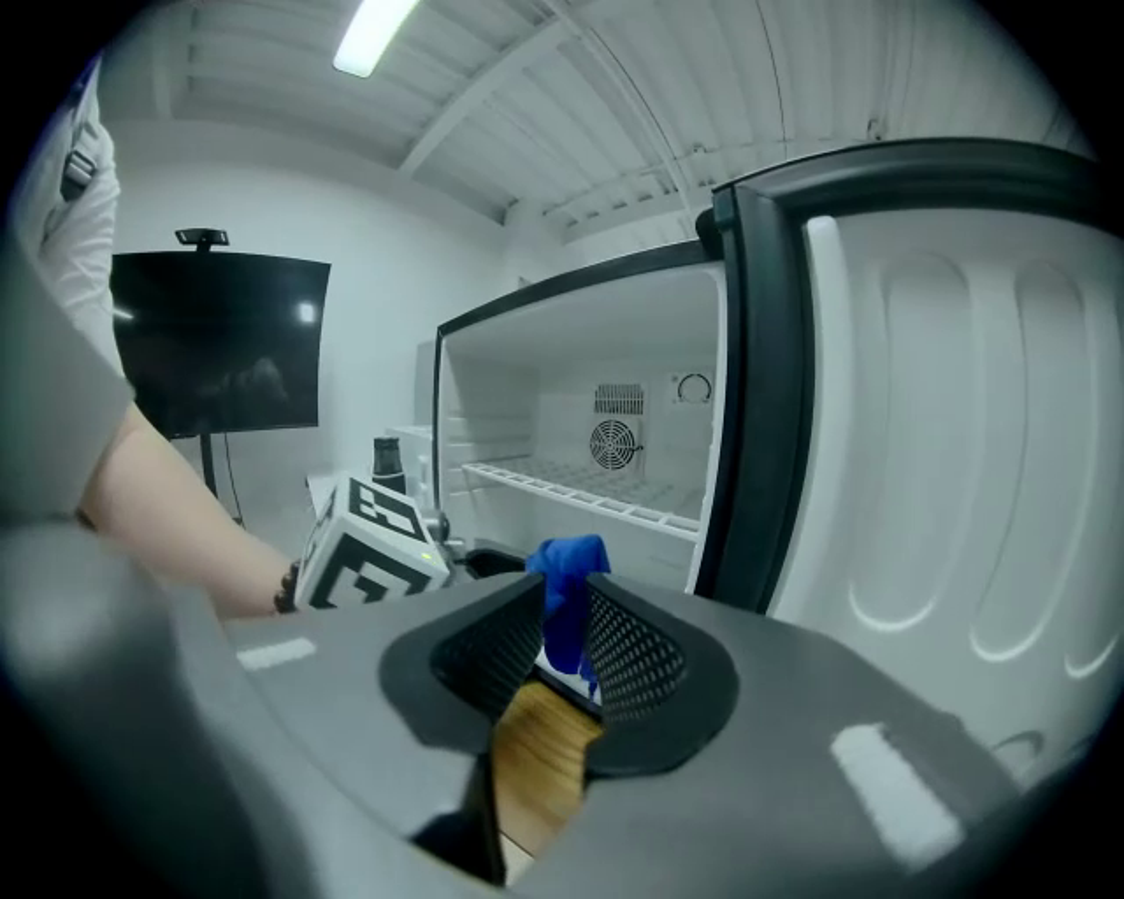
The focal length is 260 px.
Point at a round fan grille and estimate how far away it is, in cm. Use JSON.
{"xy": [615, 445], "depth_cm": 42.0}
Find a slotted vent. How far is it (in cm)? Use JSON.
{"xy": [615, 397], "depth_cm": 43.1}
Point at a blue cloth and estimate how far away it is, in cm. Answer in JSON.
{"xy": [568, 622], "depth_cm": 9.4}
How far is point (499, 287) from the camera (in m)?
1.993
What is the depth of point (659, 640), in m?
0.060
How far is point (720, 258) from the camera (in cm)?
14.0
